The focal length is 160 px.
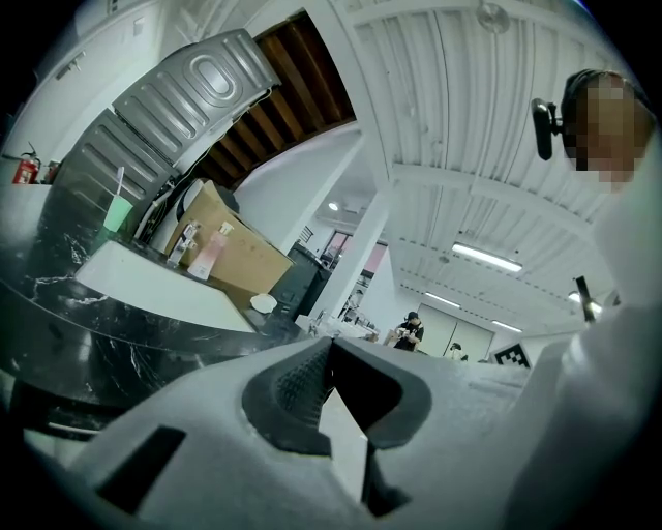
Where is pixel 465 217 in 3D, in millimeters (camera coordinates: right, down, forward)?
(2069, -665, 1934)

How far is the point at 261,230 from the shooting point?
4.368 ft

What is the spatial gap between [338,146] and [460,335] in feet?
21.065

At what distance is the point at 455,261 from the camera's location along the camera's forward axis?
2.877 m

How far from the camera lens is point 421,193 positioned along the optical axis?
205.8 centimetres

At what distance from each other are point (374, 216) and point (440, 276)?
317.9cm

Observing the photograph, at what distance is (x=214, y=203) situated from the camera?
1.771 feet

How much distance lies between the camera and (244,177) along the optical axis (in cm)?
203.9

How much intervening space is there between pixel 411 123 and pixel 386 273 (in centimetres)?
469.1

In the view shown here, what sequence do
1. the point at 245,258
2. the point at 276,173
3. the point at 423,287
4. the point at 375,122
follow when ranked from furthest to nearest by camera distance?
the point at 423,287 > the point at 276,173 > the point at 375,122 > the point at 245,258

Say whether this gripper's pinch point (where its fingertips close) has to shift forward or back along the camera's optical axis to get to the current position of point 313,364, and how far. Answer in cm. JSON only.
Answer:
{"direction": "back", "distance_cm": 2.8}

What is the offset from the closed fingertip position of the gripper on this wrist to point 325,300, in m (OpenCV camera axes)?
(-0.081, 0.401, 1.640)

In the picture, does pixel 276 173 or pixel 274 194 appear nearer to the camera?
pixel 274 194

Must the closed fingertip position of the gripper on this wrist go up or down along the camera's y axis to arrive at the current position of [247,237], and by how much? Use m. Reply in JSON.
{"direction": "up", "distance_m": 0.160}

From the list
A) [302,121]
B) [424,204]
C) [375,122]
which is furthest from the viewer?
[424,204]

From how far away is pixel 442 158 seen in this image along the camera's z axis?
4.693 ft

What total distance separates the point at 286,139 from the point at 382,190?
1.489 m

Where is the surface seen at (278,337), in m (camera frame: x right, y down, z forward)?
(-0.164, 0.239, 0.442)

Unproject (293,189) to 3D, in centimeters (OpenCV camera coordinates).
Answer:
(-37.5, -69.4, 142.8)

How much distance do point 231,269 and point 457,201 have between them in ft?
8.762

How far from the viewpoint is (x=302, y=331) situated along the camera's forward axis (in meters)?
0.629

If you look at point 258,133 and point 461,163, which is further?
point 258,133

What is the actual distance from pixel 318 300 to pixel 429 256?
2.933 m

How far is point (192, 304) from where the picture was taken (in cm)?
30.2

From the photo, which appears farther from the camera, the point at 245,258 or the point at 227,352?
the point at 245,258

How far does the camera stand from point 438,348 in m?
4.316

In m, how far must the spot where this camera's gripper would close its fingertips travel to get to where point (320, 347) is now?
0.023
